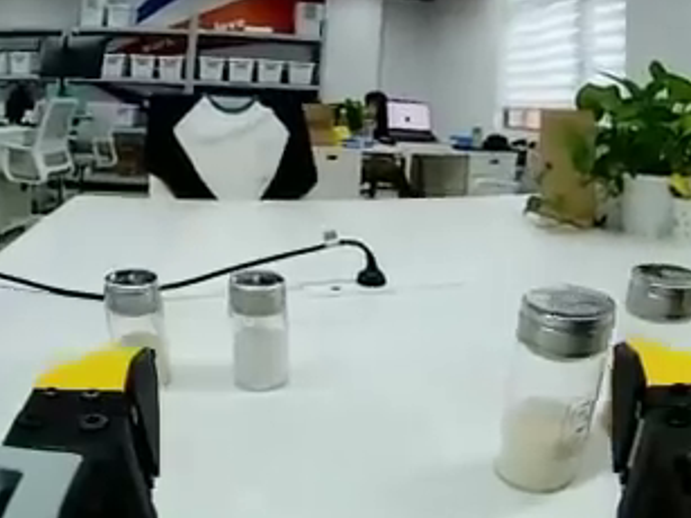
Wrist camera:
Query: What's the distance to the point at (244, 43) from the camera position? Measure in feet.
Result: 15 feet
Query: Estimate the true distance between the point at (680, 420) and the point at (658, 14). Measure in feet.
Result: 10 feet
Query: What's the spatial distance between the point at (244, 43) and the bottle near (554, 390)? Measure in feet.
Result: 17 feet
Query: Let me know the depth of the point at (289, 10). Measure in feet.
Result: 16 feet
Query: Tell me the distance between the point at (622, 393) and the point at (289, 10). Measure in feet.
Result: 18 feet
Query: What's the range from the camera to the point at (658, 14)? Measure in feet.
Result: 7 feet
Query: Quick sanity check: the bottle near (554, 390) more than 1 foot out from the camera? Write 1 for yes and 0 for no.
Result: 0
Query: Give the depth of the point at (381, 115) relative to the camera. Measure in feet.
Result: 11 feet
